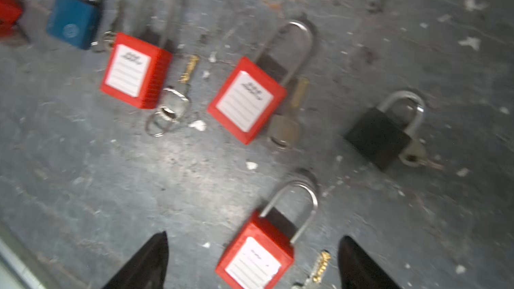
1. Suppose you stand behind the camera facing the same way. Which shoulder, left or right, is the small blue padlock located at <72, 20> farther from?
right
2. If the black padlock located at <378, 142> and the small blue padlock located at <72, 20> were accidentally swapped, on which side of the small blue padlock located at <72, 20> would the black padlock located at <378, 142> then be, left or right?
left
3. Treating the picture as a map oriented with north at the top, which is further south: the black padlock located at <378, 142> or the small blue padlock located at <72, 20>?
the black padlock
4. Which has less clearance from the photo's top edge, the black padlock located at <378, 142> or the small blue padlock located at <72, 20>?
the small blue padlock
